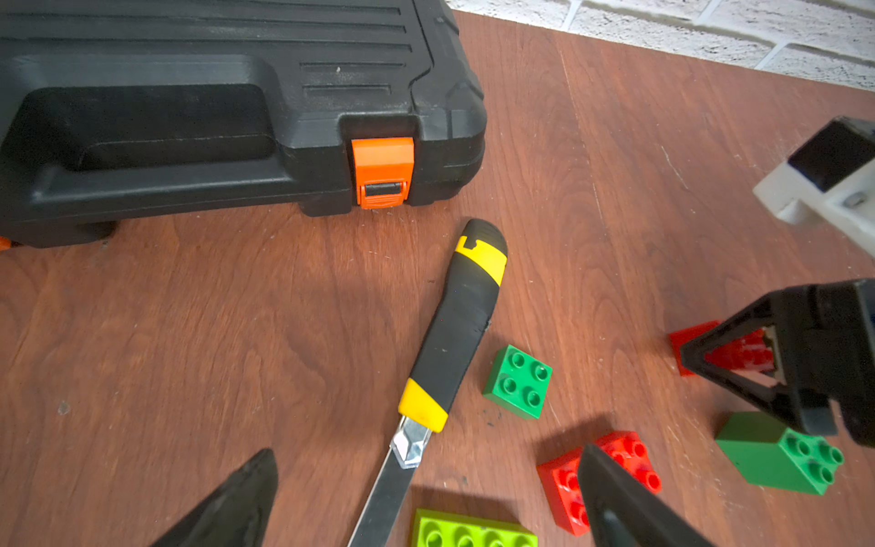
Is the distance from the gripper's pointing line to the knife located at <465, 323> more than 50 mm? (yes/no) No
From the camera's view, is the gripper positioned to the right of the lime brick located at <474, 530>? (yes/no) No
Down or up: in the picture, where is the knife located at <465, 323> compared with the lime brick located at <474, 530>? Up
